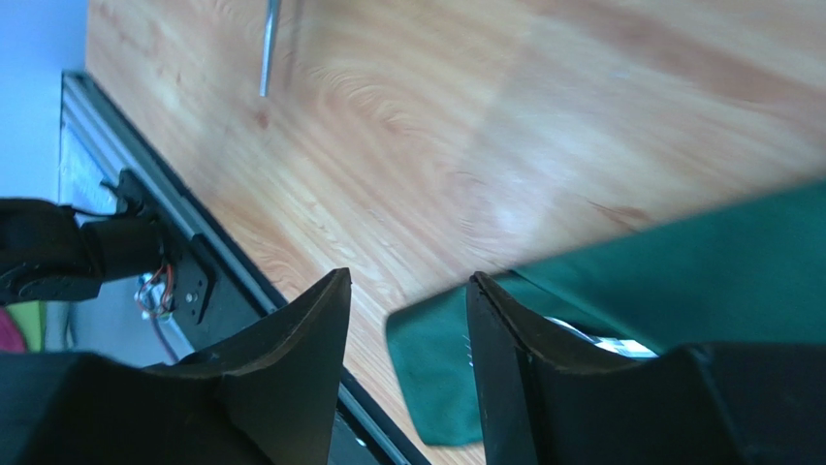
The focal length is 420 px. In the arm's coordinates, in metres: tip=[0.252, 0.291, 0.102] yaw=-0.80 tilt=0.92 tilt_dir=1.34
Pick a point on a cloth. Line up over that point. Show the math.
Cloth: at (715, 278)
Spot straight below the gripper: (502, 243)
Error right in the image ≈ 0.091 m
Error up in the image ≈ -0.001 m
Image right, in the arm's axes = (cos(yaw), sin(yaw)) = (cos(-0.80), sin(-0.80)) = (0.697, -0.717)
Image up, in the arm's axes = (-sin(yaw), cos(yaw)) = (0.717, 0.697)
Move = error right · image right + error up · image up = 0.091 · (0.697, -0.717) + (-0.001) · (0.717, 0.697) = (0.063, -0.066) m
Goal = tip + move = (0.252, 0.291) + (0.063, -0.066) = (0.315, 0.225) m
Distance to move = √(0.063² + (-0.066)²) = 0.091 m
Already lined up (within 0.02 m)? 0.091 ≥ 0.02, so no
